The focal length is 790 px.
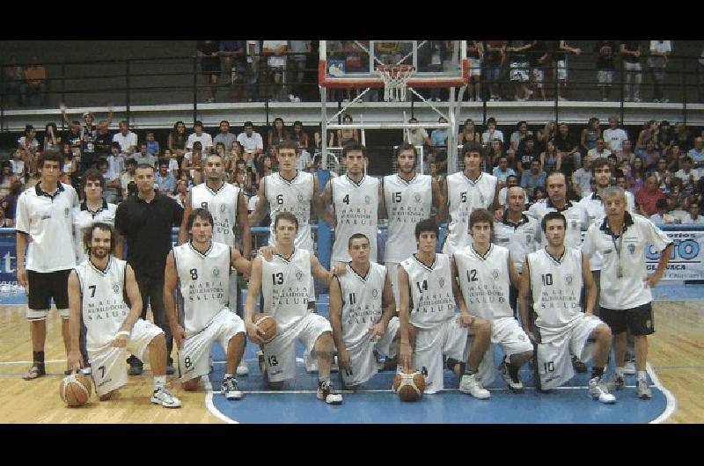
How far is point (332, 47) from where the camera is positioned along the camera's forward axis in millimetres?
10367

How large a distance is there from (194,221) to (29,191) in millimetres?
1807

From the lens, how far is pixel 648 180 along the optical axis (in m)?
14.8

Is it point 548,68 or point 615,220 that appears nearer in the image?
point 615,220

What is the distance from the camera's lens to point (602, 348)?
6.49 metres

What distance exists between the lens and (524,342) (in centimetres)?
665

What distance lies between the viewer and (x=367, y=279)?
6918 mm

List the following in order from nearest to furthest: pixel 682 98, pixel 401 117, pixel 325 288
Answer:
pixel 325 288, pixel 401 117, pixel 682 98

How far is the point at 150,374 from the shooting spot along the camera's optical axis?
7512 mm

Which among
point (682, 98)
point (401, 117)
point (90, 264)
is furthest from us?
point (682, 98)

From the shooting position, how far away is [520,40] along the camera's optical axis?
1819 cm

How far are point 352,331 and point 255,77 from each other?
12.1 metres

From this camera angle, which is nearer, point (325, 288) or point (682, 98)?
point (325, 288)

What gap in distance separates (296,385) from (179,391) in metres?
1.02

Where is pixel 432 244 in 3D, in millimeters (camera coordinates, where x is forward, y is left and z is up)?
(6824, -697, -103)

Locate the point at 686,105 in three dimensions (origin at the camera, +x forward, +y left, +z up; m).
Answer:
(18.22, -7.74, 2.94)

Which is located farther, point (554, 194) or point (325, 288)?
point (325, 288)

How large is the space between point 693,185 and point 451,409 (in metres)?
11.2

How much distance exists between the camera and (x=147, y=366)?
7.88 meters

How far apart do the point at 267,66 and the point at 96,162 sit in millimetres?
4635

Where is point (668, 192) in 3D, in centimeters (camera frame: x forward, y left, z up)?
(1525, -612, 79)

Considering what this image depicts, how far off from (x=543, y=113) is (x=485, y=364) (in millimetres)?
12200

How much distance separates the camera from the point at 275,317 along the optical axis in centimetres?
693
